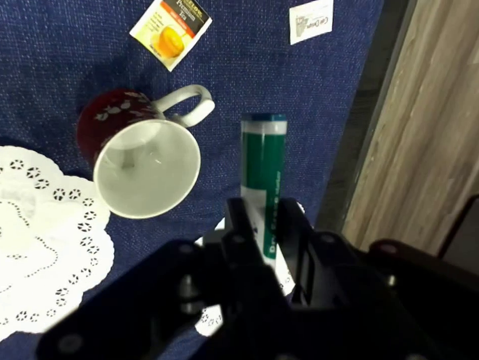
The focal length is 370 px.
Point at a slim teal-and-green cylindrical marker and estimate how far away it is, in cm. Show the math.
Pixel: (264, 126)
Opposite edges: (240, 189), (279, 190)
Apparent size = √((279 − 240)² + (190 − 189)²) = 39 px
Physical size ≈ 1.6 cm
Depth = focal length × physical size ÷ apparent size = 370 × 1.6 ÷ 39 = 15.2 cm
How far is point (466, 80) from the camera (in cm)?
209.3
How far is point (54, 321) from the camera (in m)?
0.472
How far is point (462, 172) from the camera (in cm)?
259.4
